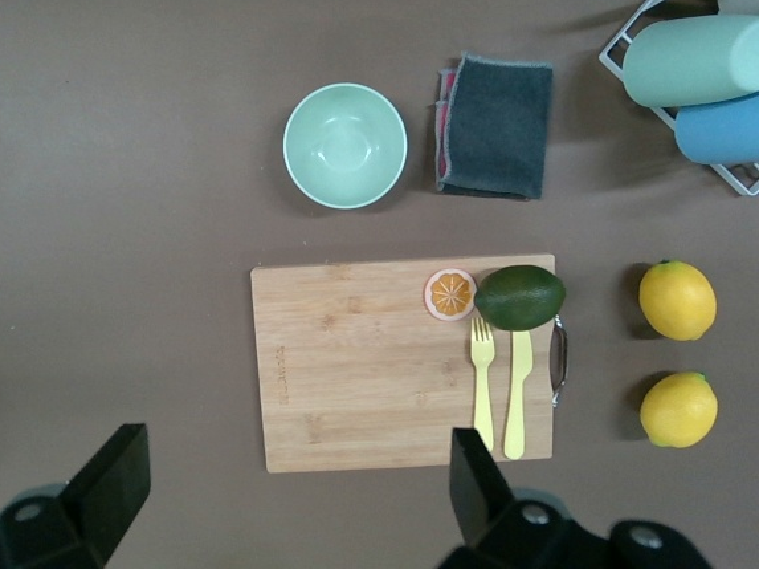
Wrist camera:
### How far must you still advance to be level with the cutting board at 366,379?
It's 39.9 cm.

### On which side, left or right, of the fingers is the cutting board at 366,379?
It's right for the cutting board at 366,379.

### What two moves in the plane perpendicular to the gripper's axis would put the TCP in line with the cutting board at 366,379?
Go 4.6 cm to the right and 13.0 cm down.

